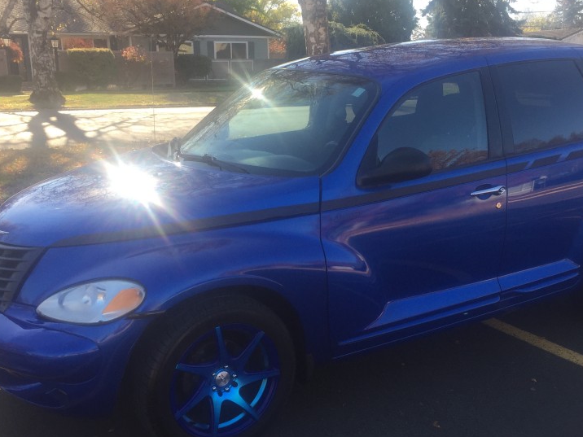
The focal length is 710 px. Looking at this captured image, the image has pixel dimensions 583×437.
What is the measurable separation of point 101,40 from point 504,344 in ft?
135

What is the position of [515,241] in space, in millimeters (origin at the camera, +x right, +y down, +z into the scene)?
(1343, 136, 4227)

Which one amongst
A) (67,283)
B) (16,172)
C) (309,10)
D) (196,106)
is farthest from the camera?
(196,106)

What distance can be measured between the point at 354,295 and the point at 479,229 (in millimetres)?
916

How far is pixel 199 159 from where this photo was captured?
423 centimetres

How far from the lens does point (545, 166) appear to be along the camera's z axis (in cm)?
433

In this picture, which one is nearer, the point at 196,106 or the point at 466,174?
the point at 466,174

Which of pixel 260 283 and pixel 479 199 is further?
pixel 479 199

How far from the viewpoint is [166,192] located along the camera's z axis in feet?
11.7

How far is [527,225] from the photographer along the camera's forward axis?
4252 mm

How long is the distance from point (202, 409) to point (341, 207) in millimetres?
1207

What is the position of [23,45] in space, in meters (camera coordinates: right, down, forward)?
(-14.97, -9.62, 40.95)

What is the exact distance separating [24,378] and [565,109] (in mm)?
3542

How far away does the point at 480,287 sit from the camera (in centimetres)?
414

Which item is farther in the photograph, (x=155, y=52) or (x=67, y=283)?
(x=155, y=52)

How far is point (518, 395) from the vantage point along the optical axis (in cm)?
405

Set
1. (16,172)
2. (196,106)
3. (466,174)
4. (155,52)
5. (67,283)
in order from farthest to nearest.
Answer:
(155,52)
(196,106)
(16,172)
(466,174)
(67,283)

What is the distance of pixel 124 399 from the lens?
130 inches

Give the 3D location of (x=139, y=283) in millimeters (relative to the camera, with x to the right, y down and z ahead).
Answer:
(-660, 284, 3123)

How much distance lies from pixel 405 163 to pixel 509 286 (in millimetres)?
1178

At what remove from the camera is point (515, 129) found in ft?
14.0

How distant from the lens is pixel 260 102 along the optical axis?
183 inches

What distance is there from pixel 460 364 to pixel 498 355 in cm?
32
